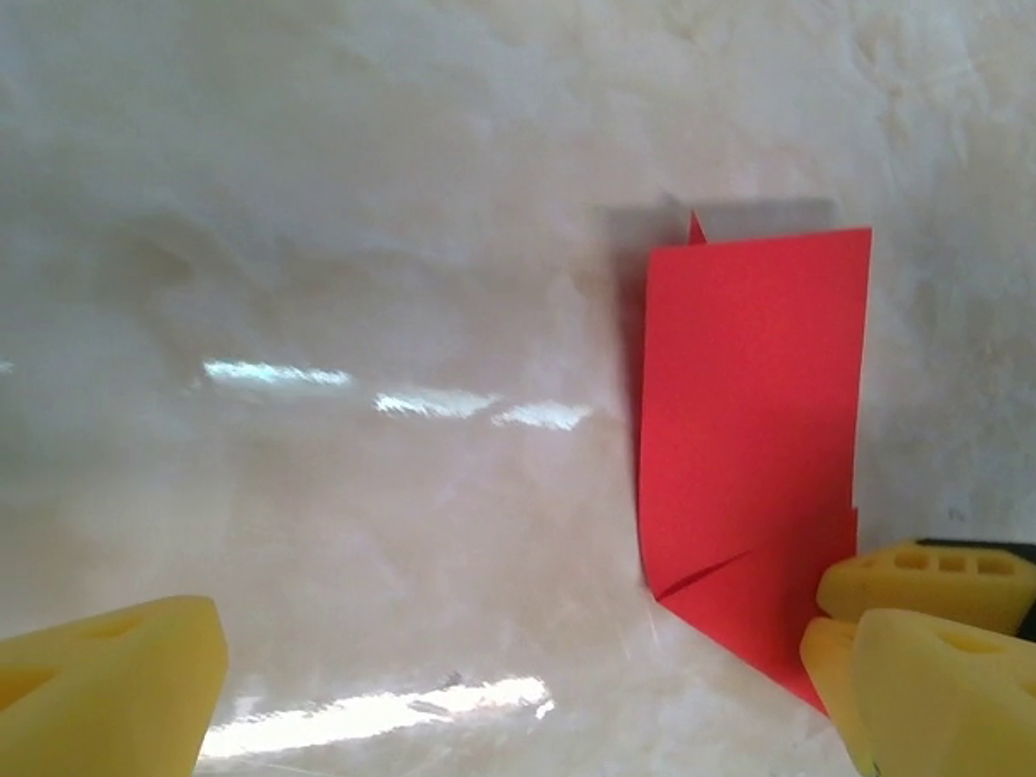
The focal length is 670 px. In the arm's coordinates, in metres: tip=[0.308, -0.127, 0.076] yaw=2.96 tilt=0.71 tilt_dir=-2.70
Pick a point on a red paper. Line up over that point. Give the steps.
Red paper: pixel (755, 321)
Going straight down, the gripper lands at: (371, 532)
Error right in the image: about 0.113 m
Error up in the image: about 0.048 m
Image right, in the arm's axes = (cos(yaw), sin(yaw)) = (cos(2.96), sin(2.96)) = (-0.984, 0.181)
Image up, in the arm's axes = (-sin(yaw), cos(yaw)) = (-0.181, -0.984)
Move = error right * image right + error up * image up = 0.113 * (-0.984, 0.181) + 0.048 * (-0.181, -0.984) = (-0.120, -0.027) m
Goal = tip + move = (0.308, -0.127) + (-0.120, -0.027) = (0.188, -0.154) m
Distance to move = sqrt((-0.120)^2 + (-0.027)^2) = 0.123 m
Lined up already (within 0.02 m)? 0.123 >= 0.02, so no
